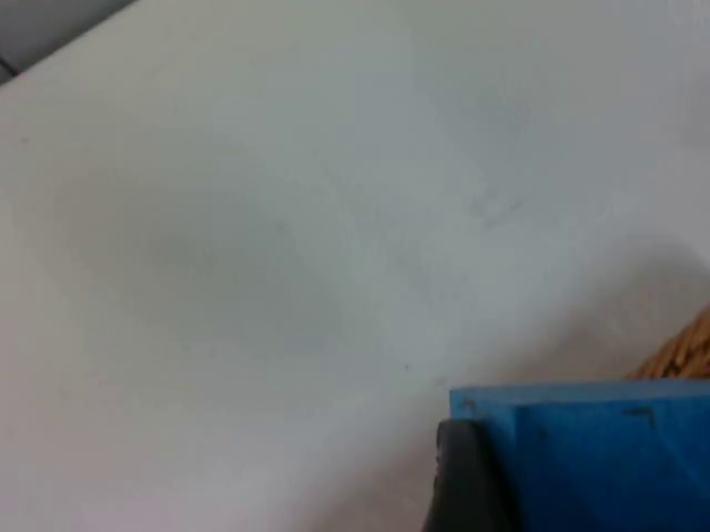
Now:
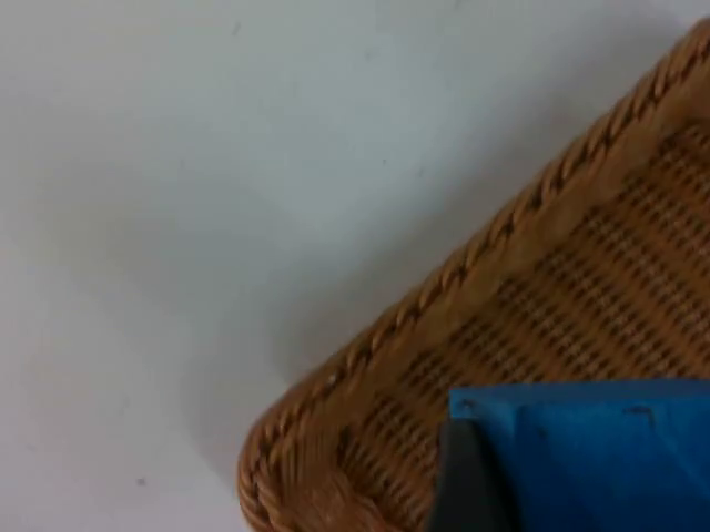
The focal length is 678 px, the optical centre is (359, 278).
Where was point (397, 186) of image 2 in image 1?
[413, 406]
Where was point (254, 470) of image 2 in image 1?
out of view
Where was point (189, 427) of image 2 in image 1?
out of view
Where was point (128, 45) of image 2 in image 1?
[166, 246]
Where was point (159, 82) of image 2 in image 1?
[192, 284]
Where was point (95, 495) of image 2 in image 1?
out of view
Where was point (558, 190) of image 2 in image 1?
hidden
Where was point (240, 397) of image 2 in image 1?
out of view
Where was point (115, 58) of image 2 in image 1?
[152, 256]
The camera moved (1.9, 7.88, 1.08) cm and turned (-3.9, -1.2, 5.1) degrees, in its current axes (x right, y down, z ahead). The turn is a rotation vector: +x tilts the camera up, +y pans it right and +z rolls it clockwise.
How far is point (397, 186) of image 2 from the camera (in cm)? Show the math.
Match in image 1: (413, 406)
Lens distortion: small
With the camera's turn undone = (413, 406) rotated by (3.9, 1.2, -5.1) degrees = (436, 353)
Shift in y = 353 − 186 = 167 px
Pixels from centre = 353 − 278 = 75 px
Depth = (focal length × move down − pixels from centre × move ahead) ÷ shift = (678 × 7.88 − 75 × 1.08) ÷ 167 = (5342.64 − 81) ÷ 167 = 5261.64 ÷ 167 = 31.5 cm
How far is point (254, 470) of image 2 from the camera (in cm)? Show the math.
Match in image 1: out of view, so can't triangulate
Estimated depth ≈ 24.5 cm
